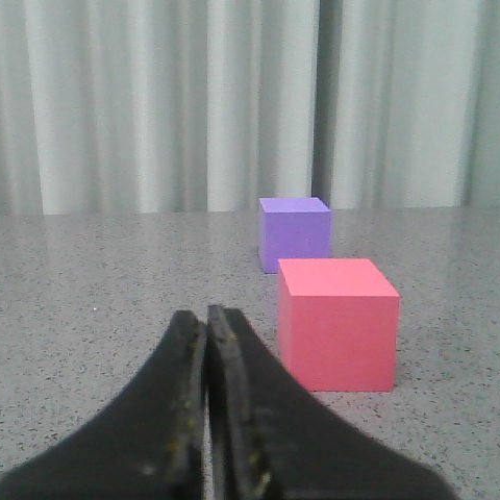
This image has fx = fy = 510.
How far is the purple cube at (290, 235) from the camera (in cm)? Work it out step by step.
Real size ≈ 6.5 cm
Opposite edges: (259, 235), (329, 235)
Size in pixels = 329 - 259 = 70 px
Depth = focal length × real size / size in pixels = 510 × 6.5 / 70 = 47.4 cm
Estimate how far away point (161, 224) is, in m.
0.666
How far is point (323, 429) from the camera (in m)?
0.070
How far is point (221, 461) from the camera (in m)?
0.094
